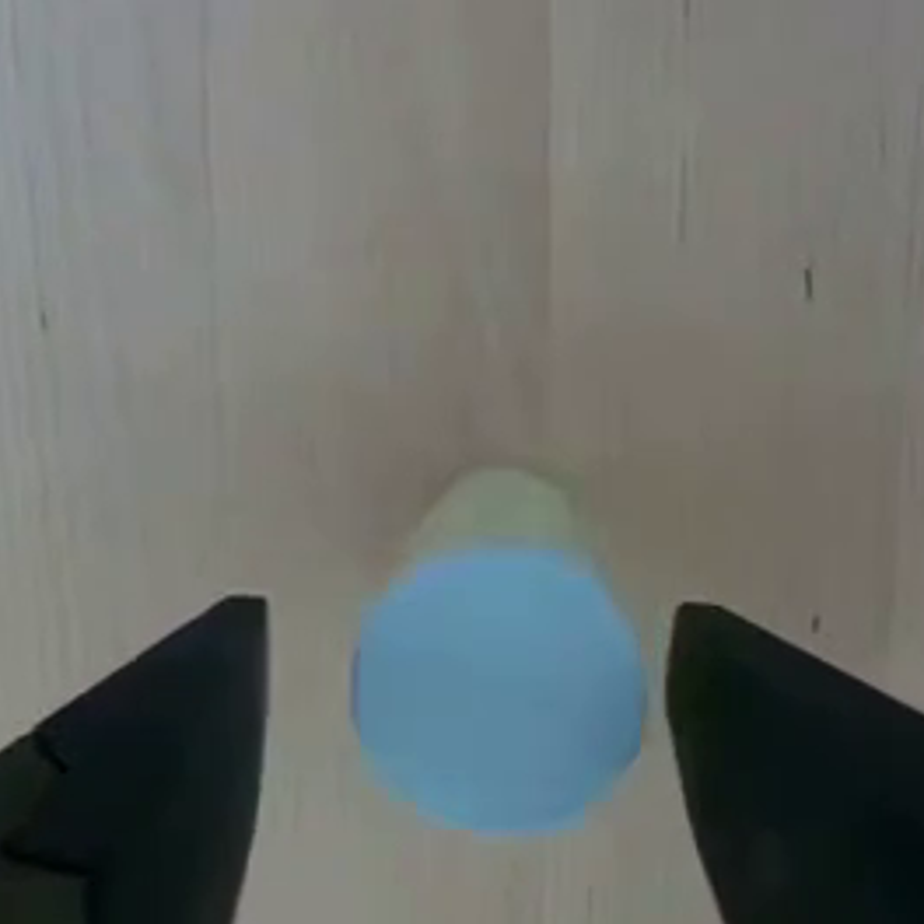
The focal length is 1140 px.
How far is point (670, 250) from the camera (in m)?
0.150
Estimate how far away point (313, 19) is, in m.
0.151
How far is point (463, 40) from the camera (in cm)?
14.9
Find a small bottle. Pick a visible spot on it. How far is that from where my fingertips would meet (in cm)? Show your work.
Where the fingertips would meet: pixel (475, 661), depth: about 11.0 cm
Small bottle: pixel (498, 677), depth: about 9.8 cm
Forward = object depth - fingertip depth = 9.8 - 11.0 = -1.2 cm
Right of the fingertips: about 0.1 cm
Down from the fingertips: about -0.1 cm
Distance = sqrt(forward^2 + right^2 + down^2) = sqrt((-1.2)^2 + 0.1^2 + (-0.1)^2) = 1.2 cm
